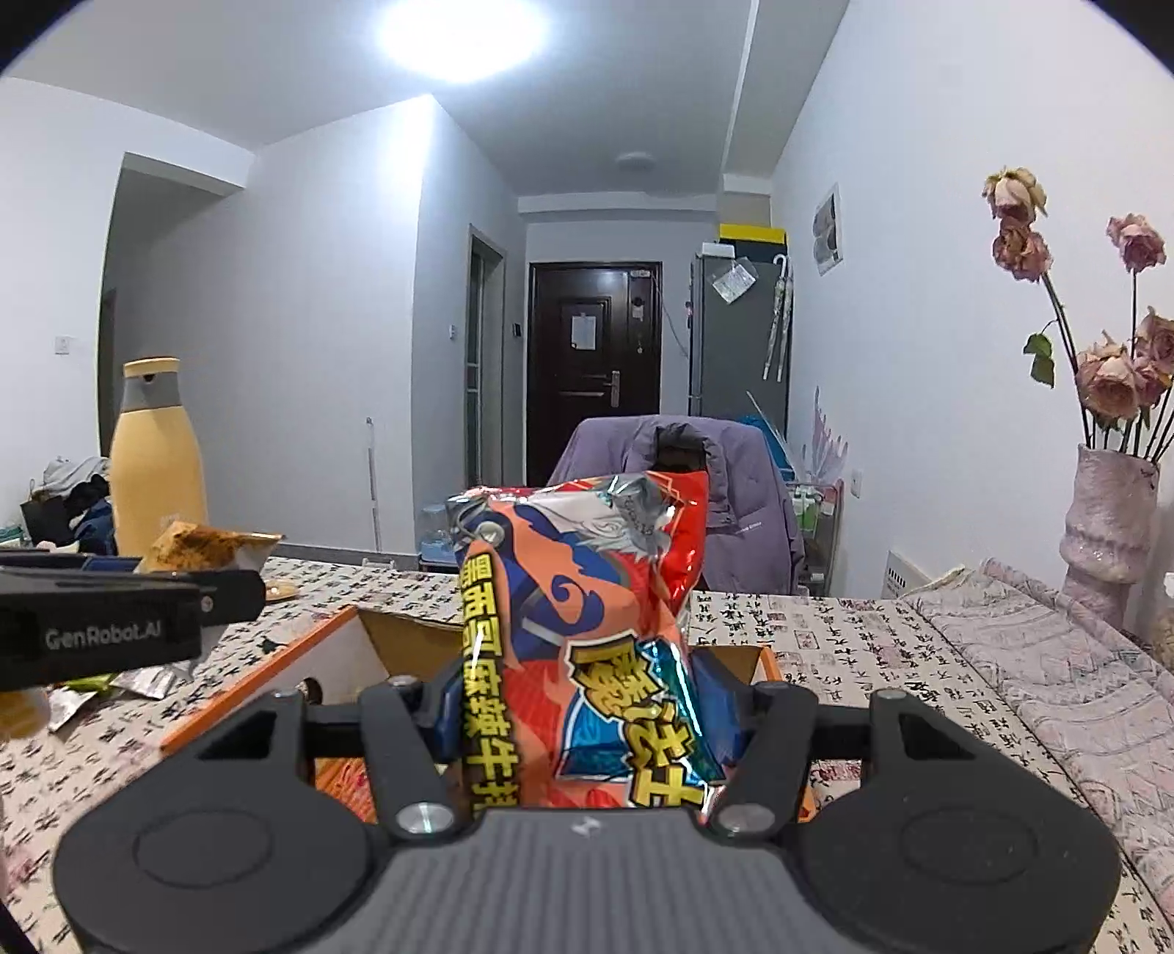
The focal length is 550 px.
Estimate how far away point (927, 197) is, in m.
1.014
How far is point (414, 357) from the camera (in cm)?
266.3
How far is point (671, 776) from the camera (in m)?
0.108
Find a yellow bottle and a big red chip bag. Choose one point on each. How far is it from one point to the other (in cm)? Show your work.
Yellow bottle: at (156, 468), depth ≈ 49.9 cm
Big red chip bag: at (577, 577), depth ≈ 13.7 cm
Offset in the image plane ≈ 52.1 cm
Depth offset = 49.9 - 13.7 = 36.2 cm
Straight-line distance = sqrt(offset in the image plane^2 + depth offset^2) = sqrt(52.1^2 + 36.2^2) = 63.4 cm
